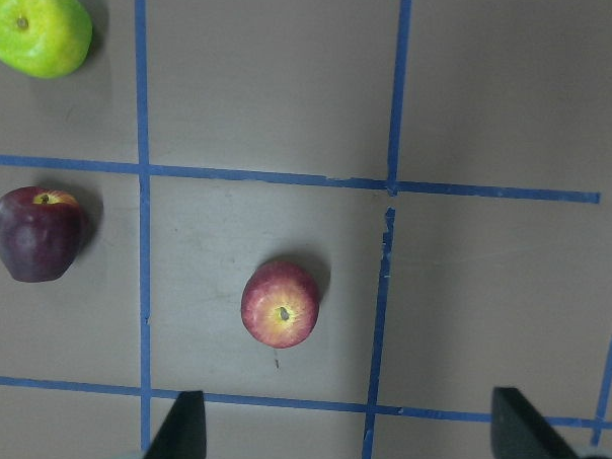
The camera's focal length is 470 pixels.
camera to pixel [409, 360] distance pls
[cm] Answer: roughly 48.6 centimetres
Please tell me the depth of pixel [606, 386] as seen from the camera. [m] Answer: roughly 0.484 metres
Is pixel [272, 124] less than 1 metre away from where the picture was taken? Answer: yes
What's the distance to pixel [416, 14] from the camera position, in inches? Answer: roughly 16.4 inches
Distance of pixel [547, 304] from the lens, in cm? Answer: roughly 46.8 centimetres
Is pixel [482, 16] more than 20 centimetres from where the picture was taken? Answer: yes
